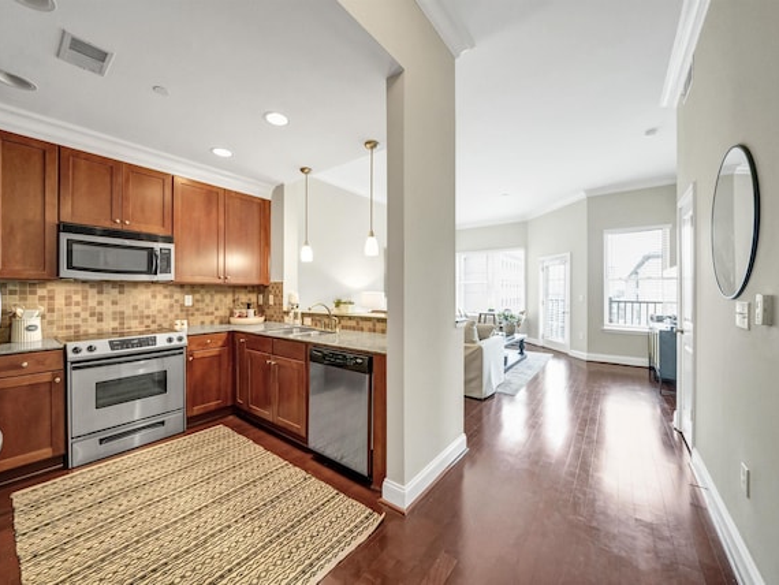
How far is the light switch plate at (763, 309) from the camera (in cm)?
128.4
